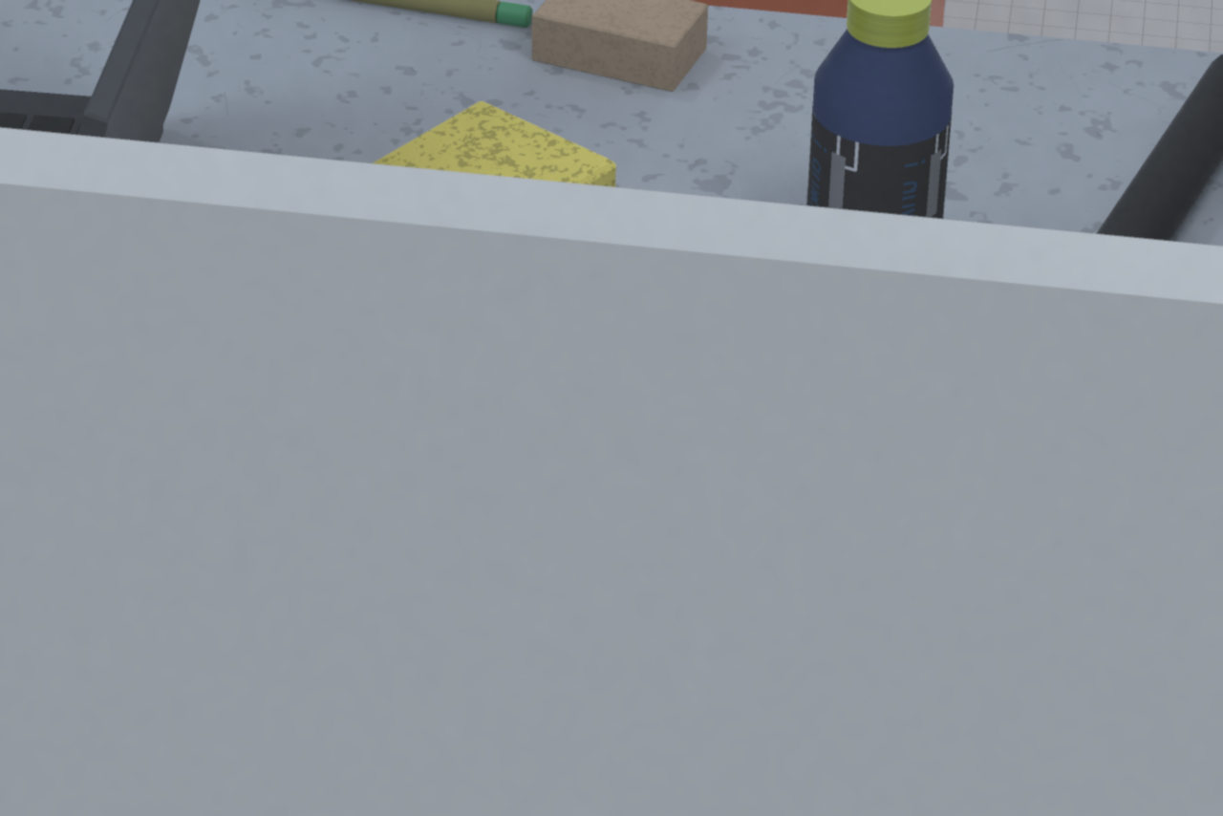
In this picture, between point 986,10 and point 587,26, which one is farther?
point 986,10

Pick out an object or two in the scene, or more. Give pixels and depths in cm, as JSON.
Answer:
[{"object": "box", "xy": [622, 38], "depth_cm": 163.1}]

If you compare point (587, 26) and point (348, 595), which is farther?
point (587, 26)

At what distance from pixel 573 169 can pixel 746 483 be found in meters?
0.745

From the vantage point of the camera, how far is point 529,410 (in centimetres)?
79.7

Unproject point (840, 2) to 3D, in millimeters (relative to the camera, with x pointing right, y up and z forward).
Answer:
(157, 278, 2786)

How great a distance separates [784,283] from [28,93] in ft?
2.875

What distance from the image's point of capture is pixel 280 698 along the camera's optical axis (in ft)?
2.785

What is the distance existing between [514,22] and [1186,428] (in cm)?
92.2

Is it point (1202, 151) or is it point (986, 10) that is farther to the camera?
point (986, 10)

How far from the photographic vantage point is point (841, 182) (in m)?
1.486

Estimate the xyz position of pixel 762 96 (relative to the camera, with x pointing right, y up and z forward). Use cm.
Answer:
(6.1, 12.5, 163.5)

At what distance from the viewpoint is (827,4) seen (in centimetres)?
278.8

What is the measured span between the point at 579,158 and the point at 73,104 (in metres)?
0.207

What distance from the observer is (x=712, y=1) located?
9.186ft

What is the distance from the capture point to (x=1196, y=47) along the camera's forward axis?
10.407ft

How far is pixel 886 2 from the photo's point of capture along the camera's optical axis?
1.461m

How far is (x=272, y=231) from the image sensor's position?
0.782 metres
